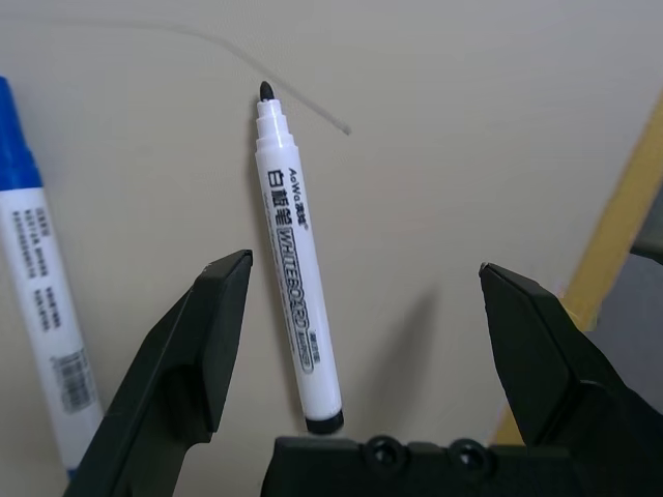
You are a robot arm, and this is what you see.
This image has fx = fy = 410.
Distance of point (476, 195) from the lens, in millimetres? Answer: About 154 millimetres
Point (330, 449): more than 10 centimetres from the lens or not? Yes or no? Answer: No
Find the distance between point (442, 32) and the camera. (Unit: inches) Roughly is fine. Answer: About 6 inches
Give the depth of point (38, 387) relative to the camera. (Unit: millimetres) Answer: About 144 millimetres
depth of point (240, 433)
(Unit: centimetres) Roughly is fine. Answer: About 16 centimetres
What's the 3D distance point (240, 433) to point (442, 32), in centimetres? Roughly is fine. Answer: About 17 centimetres
